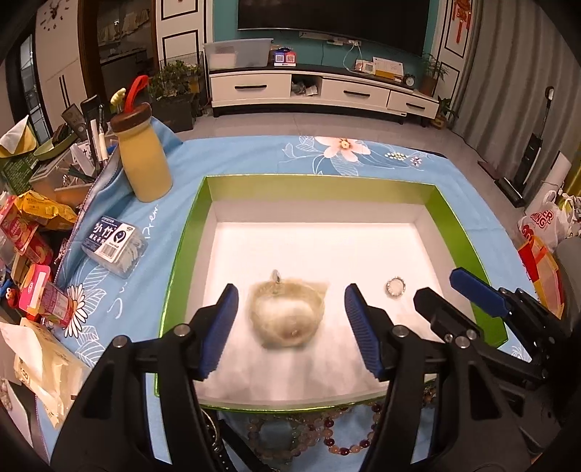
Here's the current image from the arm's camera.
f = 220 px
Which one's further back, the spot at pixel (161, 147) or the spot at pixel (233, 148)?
spot at pixel (233, 148)
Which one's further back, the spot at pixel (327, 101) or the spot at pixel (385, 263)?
spot at pixel (327, 101)
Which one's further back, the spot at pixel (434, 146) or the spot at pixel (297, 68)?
spot at pixel (434, 146)
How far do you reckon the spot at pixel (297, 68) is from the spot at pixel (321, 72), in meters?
0.19
